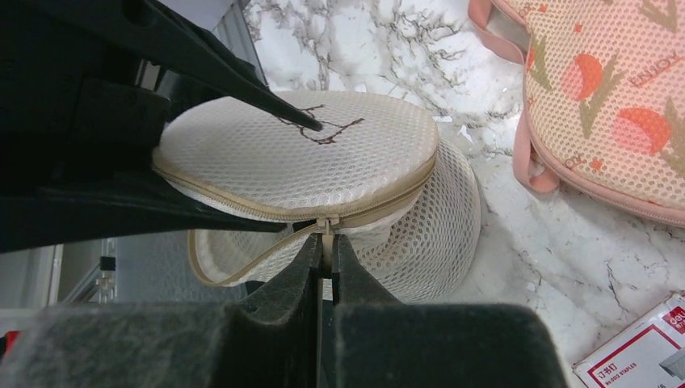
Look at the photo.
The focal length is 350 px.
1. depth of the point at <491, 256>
25.5 cm
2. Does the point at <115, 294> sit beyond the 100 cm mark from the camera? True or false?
False
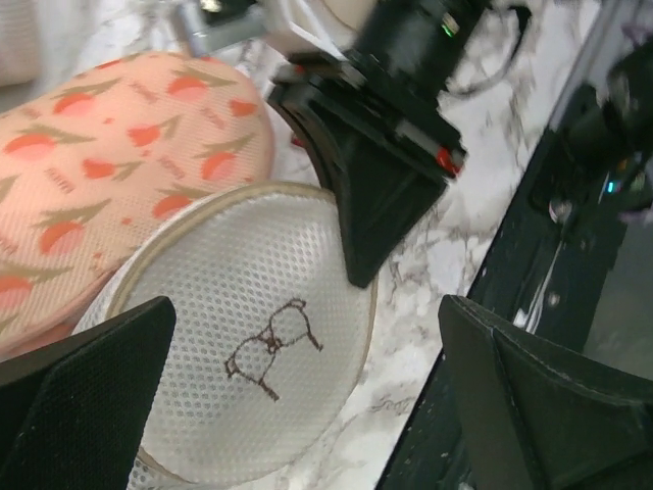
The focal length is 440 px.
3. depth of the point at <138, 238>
31.3 cm
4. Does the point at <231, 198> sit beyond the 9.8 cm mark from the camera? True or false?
True
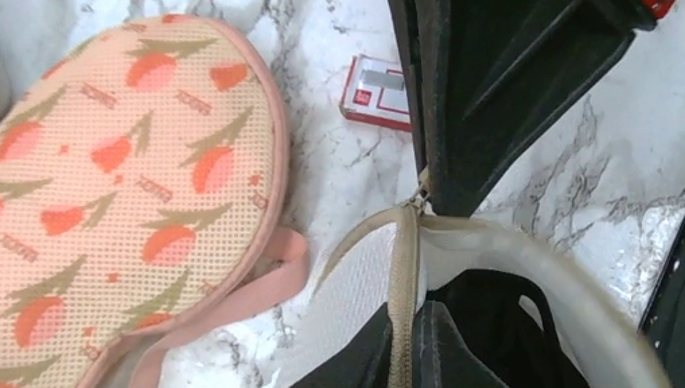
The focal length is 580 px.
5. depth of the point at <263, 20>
41.2 cm
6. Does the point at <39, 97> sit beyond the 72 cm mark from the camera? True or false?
False
